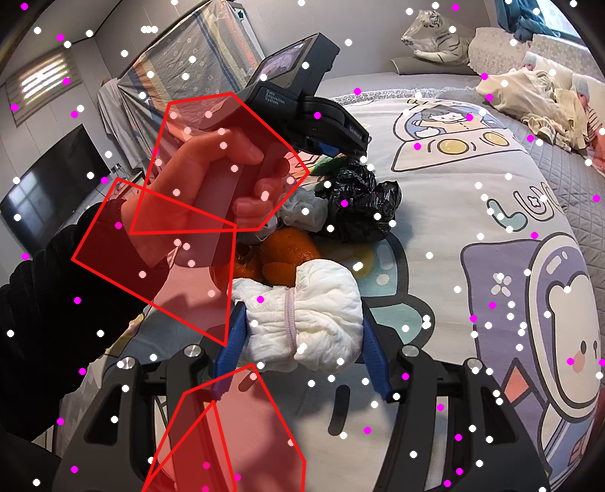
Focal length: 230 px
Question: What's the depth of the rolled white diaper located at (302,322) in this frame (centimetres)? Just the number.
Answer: 10.1

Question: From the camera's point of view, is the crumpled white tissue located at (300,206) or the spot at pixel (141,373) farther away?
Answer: crumpled white tissue located at (300,206)

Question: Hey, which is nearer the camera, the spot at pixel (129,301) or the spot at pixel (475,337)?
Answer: spot at pixel (475,337)

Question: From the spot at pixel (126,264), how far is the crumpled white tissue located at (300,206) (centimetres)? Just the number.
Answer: 15.5

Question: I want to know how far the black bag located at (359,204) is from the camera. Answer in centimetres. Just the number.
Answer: 16.7

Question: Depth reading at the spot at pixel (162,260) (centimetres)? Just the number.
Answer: 18.1

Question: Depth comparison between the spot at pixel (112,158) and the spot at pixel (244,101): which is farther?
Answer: spot at pixel (112,158)

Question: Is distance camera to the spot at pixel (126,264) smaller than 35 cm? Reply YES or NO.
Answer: YES

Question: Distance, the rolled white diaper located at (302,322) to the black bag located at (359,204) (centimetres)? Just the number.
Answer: 10.2

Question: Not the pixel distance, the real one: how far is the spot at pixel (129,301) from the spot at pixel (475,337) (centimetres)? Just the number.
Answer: 26.9

